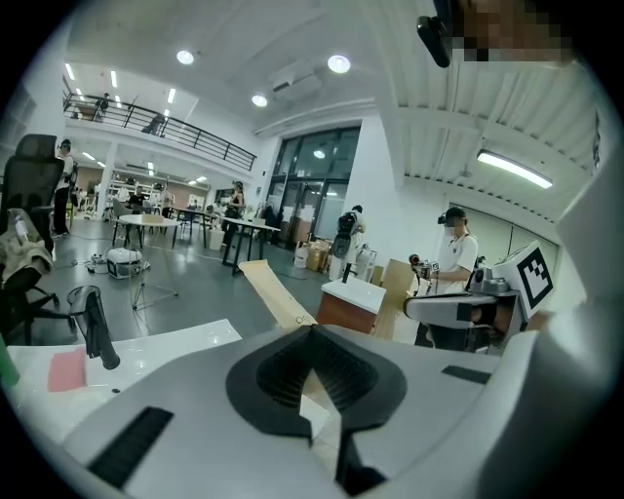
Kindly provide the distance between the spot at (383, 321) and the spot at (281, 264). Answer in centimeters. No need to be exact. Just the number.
226
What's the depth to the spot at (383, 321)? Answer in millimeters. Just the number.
2166
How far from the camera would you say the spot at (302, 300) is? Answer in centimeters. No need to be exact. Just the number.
181
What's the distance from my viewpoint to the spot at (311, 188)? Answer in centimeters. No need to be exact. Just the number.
471
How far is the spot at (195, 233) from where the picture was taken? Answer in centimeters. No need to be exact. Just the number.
378
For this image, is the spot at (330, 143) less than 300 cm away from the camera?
No
